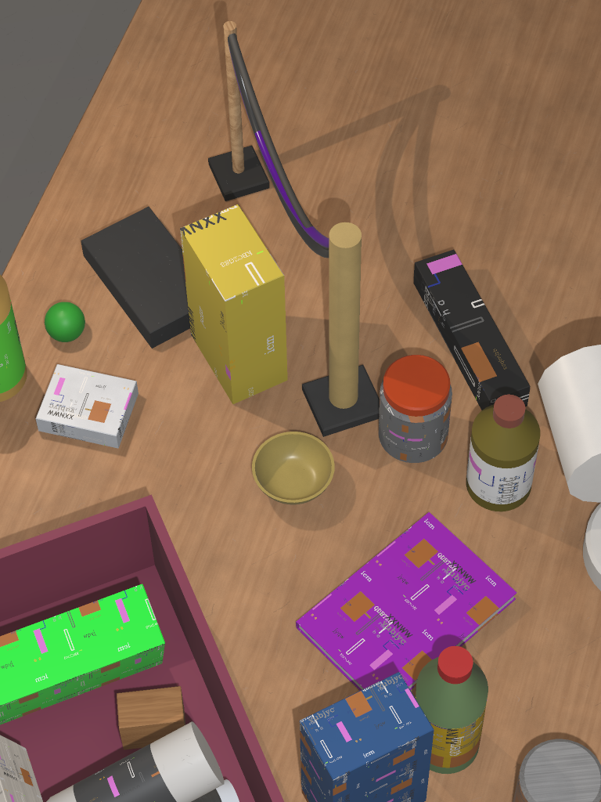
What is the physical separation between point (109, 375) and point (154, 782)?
20.29 inches

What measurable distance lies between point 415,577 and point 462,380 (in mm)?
246

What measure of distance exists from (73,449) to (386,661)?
0.400 metres

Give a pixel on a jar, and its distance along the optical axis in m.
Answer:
(415,409), 1.913 m

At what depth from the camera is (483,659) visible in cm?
187.8

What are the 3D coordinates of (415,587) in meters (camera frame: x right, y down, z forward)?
(0.111, 0.181, 1.906)

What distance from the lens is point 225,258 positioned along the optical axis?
1.910 meters

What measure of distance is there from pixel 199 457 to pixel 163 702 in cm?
30.1

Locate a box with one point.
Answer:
[469,330]

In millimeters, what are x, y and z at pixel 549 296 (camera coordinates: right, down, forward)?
(268, -112, 2109)

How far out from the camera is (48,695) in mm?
1803

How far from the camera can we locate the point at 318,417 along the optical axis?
2012 mm

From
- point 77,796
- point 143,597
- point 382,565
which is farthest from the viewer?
point 382,565

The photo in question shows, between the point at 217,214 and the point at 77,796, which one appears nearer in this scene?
the point at 77,796

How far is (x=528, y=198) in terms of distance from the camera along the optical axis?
2.182 m

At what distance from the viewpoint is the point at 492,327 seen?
2.041m

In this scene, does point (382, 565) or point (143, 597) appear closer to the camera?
point (143, 597)

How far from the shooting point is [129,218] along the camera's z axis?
213.7 centimetres

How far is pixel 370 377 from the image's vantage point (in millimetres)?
2056
